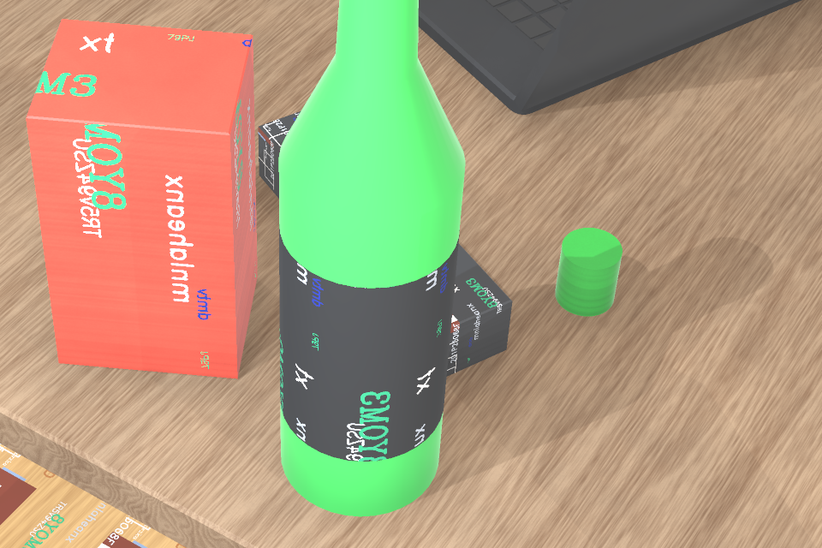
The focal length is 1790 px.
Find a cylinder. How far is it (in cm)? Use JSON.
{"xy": [588, 271], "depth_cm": 90.9}
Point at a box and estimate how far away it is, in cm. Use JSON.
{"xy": [147, 195], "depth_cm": 80.6}
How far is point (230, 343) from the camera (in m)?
0.87
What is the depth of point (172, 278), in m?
0.84
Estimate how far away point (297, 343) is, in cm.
76.9
